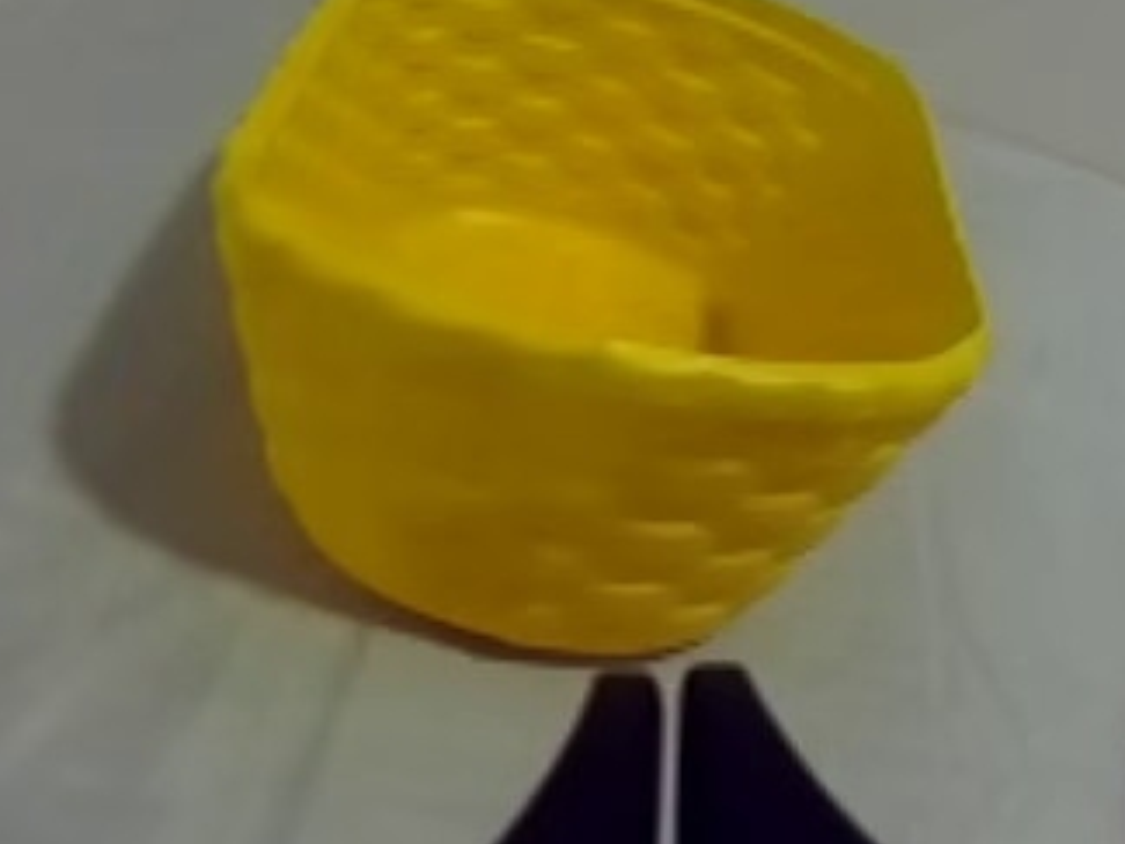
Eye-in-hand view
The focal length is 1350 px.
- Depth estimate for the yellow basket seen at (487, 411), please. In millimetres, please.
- Roughly 289 mm.
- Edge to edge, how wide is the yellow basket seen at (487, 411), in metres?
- Roughly 0.187 m.
